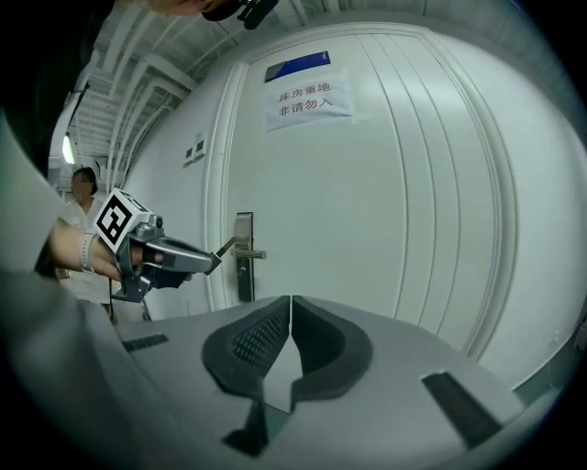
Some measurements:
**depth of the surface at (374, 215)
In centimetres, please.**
About 32.5 centimetres

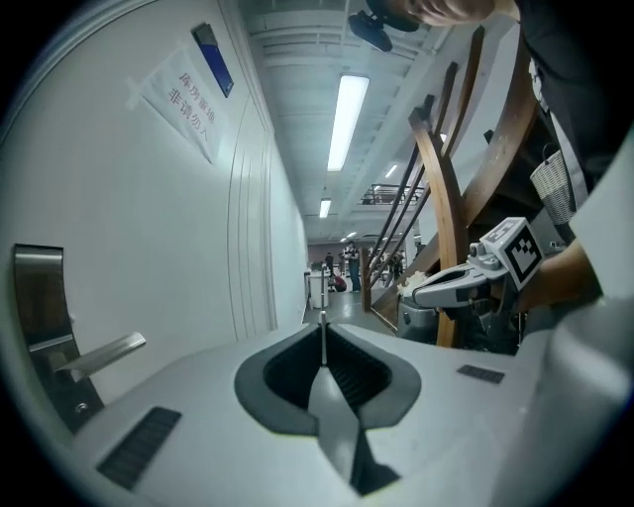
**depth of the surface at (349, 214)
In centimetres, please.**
About 330.8 centimetres

